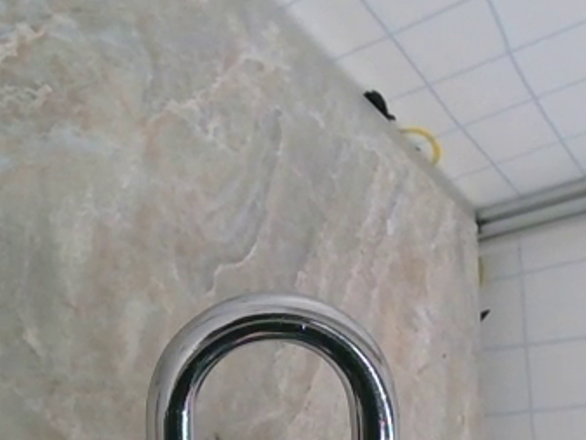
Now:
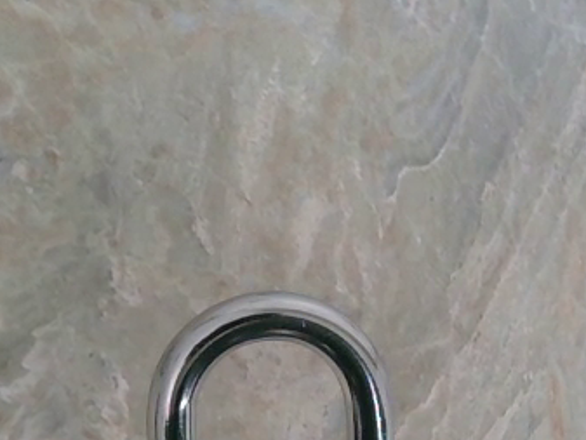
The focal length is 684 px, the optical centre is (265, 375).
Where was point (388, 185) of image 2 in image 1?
[206, 282]
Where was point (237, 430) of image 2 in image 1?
out of view
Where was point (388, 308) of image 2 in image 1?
[219, 389]
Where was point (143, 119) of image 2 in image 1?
out of view
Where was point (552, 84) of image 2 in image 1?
[348, 185]
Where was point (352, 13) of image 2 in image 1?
[156, 142]
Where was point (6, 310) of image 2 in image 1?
out of view
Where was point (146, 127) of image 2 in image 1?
out of view
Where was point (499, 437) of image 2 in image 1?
out of view
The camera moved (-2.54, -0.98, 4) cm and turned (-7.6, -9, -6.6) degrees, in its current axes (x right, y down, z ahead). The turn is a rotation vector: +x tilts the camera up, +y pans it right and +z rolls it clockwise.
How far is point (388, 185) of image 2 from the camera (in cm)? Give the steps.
In image 1: (206, 282)
Lens distortion: small
Without the rotation = (206, 282) rotated by (7.6, 9, 6.6) degrees = (330, 187)
Parallax in x = 330 − 388 = -58 px
Pixels from centre = 330 − 265 = 65 px
Depth = (focal length × move right − pixels from centre × move ahead) ÷ parallax = (684 × (-2.54) − 65 × 4) ÷ (-58) = (-1737.36 − 260) ÷ (-58) = -1997.36 ÷ (-58) = 34.4 cm
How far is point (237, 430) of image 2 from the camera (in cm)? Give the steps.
In image 1: out of view, so can't triangulate
Depth by eye ≈ 28.4 cm
